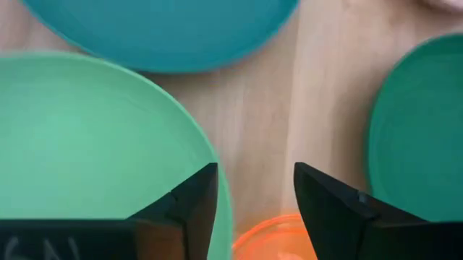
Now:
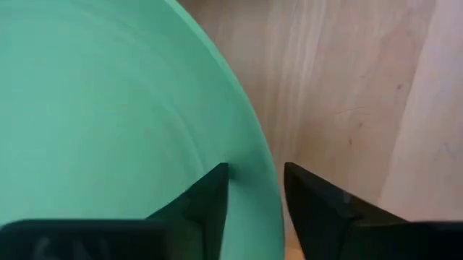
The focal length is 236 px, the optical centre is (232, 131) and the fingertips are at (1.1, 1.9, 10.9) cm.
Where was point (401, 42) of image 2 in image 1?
[280, 115]
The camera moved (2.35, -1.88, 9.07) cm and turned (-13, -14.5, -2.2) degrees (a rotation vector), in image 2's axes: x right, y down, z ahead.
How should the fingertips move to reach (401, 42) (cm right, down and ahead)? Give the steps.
Match in image 1: (280, 115)
Lens distortion: small
Without the rotation = (280, 115) rotated by (13, 14.5, 2.2) degrees = (353, 58)
Shift in x = 353 - 401 = -48 px
Pixels from centre = 353 - 232 = 121 px
Depth = (focal length * move right - pixels from centre * move ahead) / shift = (236 * 2.35 - 121 * 9.07) / (-48) = (554.6 - 1097.47) / (-48) = -542.87 / (-48) = 11.3 cm
Right of the camera ~ 8.2 cm
Down from the camera ~ -4.4 cm
From the fingertips = (right, down, depth) - fingertips = (8.2, -4.4, 11.3) - (1.1, 1.9, 10.9) = (7.1, -6.3, 0.4) cm
Would the fingertips close on that exact spot? no
